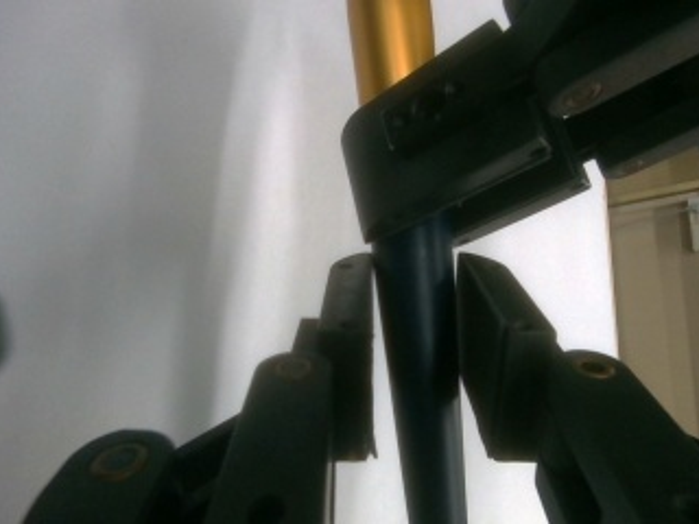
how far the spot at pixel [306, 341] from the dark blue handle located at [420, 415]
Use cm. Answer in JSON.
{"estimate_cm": 2.7}
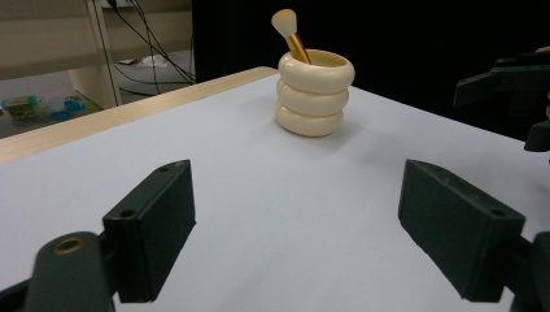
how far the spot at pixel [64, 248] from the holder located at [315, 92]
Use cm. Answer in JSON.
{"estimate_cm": 33.0}
